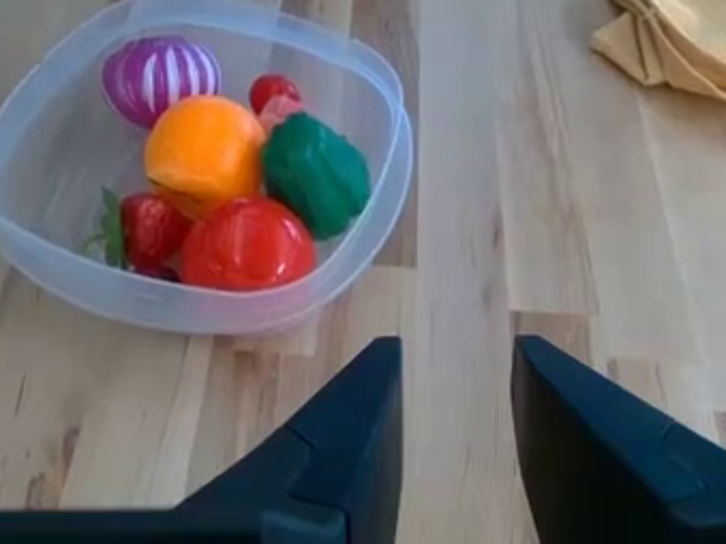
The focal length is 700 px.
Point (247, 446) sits 28cm from the camera.
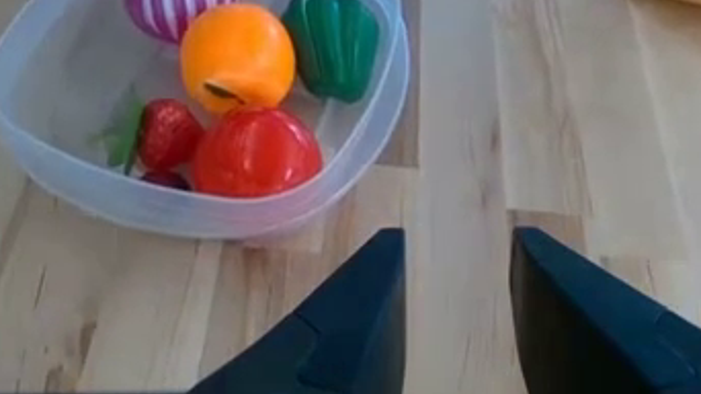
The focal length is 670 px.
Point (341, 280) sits 9cm from the camera.
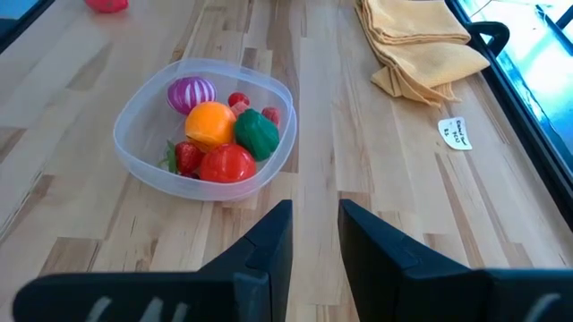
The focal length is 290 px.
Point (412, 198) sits 33cm from the camera.
